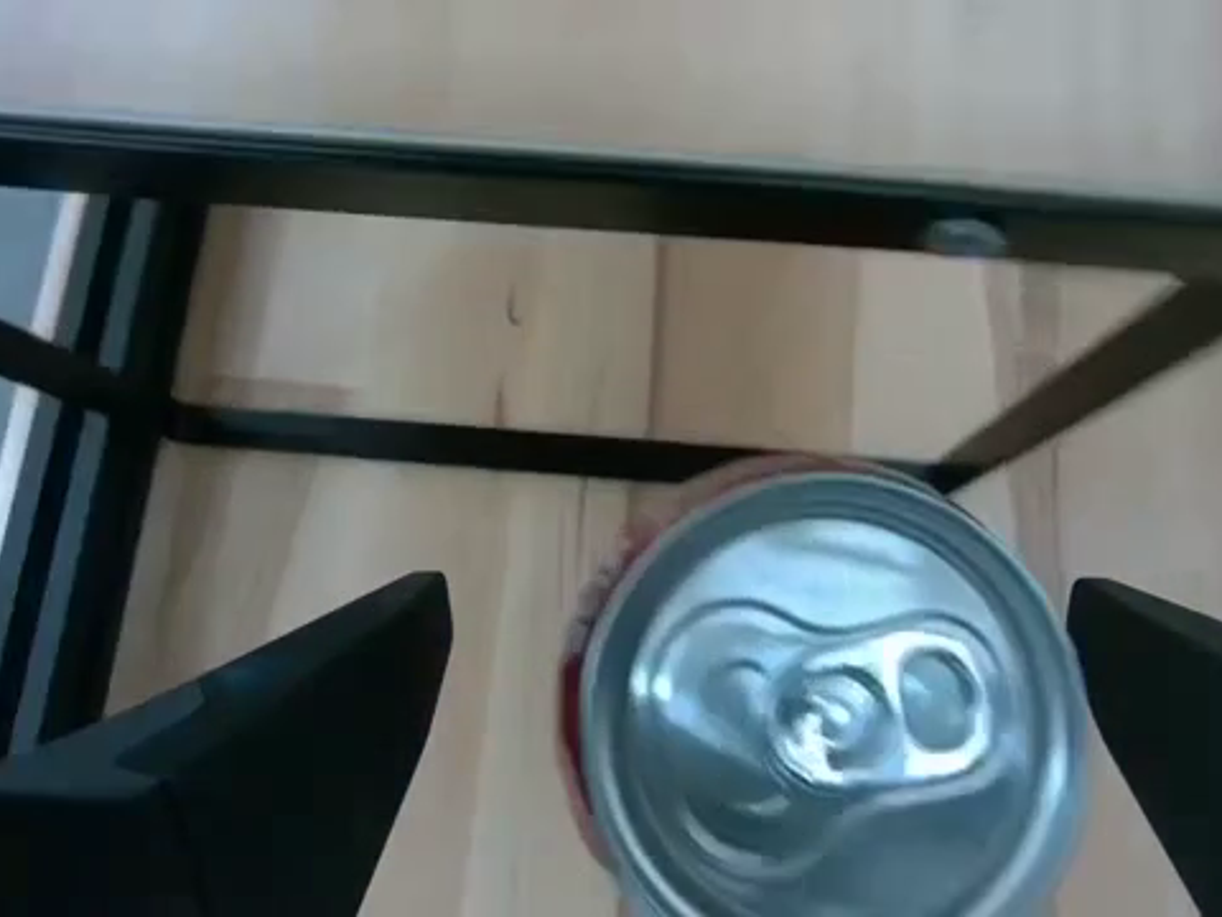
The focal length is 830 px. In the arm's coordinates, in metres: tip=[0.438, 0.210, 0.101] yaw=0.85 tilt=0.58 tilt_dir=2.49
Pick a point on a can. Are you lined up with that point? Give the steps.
Can: pixel (823, 704)
Spot straight below the gripper: (763, 611)
Offset right in the picture ≈ 0.005 m
Offset up in the picture ≈ -0.010 m
Picture right, in the arm's axes = (cos(yaw), sin(yaw)) = (cos(0.85), sin(0.85)) = (0.660, 0.751)
Picture up, in the arm's axes = (-sin(yaw), cos(yaw)) = (-0.751, 0.660)
Move = offset right · picture right + offset up · picture up = 0.005 · (0.660, 0.751) + (-0.010) · (-0.751, 0.660) = (0.011, -0.003) m
Target = tip + move = (0.438, 0.210) + (0.011, -0.003) = (0.449, 0.207) m
Length of the move = √(0.011² + (-0.003)²) = 0.011 m
Lined up (within 0.02 m)? 0.011 < 0.02, so yes
